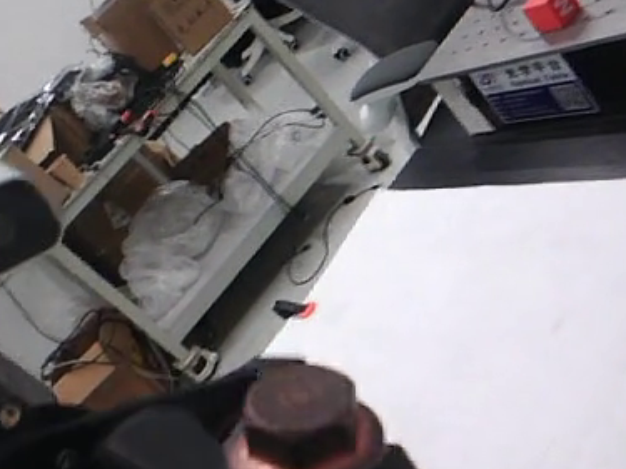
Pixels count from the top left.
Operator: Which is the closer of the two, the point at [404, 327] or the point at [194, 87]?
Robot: For the point at [404, 327] versus the point at [194, 87], closer to the camera is the point at [404, 327].
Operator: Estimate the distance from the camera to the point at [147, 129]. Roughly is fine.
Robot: In this image, the depth of the point at [147, 129] is roughly 2.6 m.
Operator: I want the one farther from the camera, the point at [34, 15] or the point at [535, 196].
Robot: In this photo, of the point at [34, 15] and the point at [535, 196], the more distant one is the point at [34, 15].
